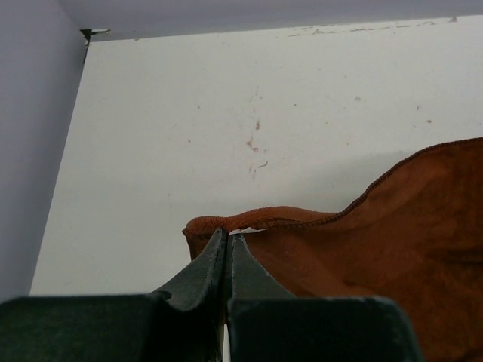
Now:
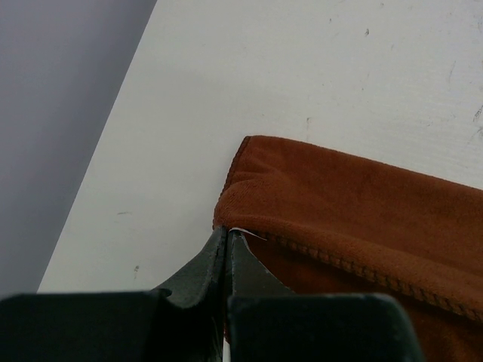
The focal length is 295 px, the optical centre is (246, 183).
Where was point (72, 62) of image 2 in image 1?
[15, 199]
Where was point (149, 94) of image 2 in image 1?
[71, 205]
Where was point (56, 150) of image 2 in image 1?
[12, 257]
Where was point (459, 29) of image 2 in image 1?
[232, 131]
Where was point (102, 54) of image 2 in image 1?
[33, 188]
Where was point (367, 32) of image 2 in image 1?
[189, 141]
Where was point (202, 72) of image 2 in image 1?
[102, 184]
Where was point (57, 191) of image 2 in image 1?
[17, 285]
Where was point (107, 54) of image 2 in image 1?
[37, 187]
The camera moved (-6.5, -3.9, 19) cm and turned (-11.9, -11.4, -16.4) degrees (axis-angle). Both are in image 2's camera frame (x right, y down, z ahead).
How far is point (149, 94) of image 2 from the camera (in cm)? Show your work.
Match in image 1: (71, 205)
Lens distortion: small
With the camera's turn undone = (71, 205) rotated by (11.9, 11.4, 16.4) degrees = (149, 106)
Parallax in y = 106 - 94 = 12 px
Pixels from centre = 106 - 183 = -77 px
Depth = (focal length * move down - pixels from centre * move ahead) / parallax = (295 * (-3.9) - (-77) * 19) / 12 = (-1150.5 - (-1463)) / 12 = 312.5 / 12 = 26.0 cm
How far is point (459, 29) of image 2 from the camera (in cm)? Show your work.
Match in image 1: (232, 131)
Lens distortion: small
With the camera's turn undone = (232, 131) rotated by (11.9, 11.4, 16.4) degrees = (317, 70)
Parallax in x = 317 - 459 = -142 px
Pixels from centre = 317 - 246 = 71 px
Depth = (focal length * move right - pixels from centre * move ahead) / parallax = (295 * (-6.5) - 71 * 19) / (-142) = (-1917.5 - 1349) / (-142) = -3266.5 / (-142) = 23.0 cm
